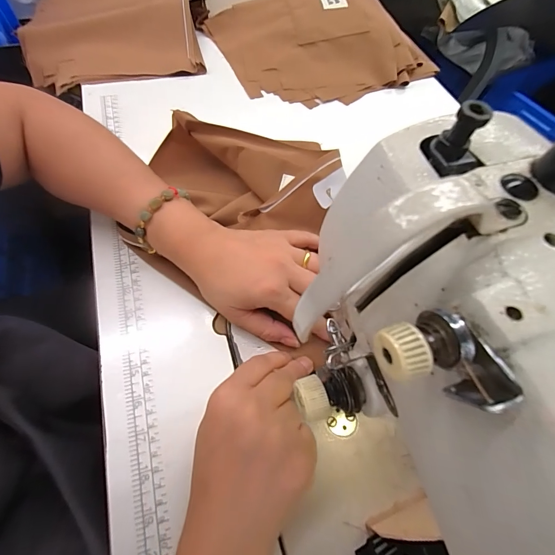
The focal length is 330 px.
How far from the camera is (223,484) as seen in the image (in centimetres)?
20.7

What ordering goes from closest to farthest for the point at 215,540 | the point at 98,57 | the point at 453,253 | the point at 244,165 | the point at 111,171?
the point at 453,253 < the point at 215,540 < the point at 111,171 < the point at 244,165 < the point at 98,57

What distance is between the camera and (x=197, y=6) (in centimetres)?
49.0

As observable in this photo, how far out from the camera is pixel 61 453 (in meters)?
0.331

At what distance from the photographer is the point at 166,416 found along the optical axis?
27.3 cm

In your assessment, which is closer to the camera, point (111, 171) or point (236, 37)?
point (111, 171)

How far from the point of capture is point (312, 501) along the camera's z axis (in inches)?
10.59

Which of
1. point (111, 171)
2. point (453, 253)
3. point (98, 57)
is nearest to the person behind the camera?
point (453, 253)

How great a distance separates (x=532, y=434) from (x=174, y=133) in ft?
1.260

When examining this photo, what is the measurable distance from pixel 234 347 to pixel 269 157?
0.203 metres

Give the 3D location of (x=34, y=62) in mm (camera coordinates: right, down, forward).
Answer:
(-369, -327, 432)

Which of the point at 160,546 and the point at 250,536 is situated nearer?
the point at 250,536

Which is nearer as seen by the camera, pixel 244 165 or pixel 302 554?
pixel 302 554

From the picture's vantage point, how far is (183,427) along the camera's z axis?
27.2 cm

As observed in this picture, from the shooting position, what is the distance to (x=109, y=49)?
457mm

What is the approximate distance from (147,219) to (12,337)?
23.5cm

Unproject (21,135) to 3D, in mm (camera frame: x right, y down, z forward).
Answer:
(-231, -128, 262)

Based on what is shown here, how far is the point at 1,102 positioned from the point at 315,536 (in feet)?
1.394

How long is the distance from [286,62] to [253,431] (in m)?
0.507

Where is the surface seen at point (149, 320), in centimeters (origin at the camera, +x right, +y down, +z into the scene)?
(-12.2, 3.8, 30.3)

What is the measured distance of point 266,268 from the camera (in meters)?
0.279

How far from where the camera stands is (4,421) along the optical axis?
1.046ft

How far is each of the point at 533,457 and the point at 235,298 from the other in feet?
0.707
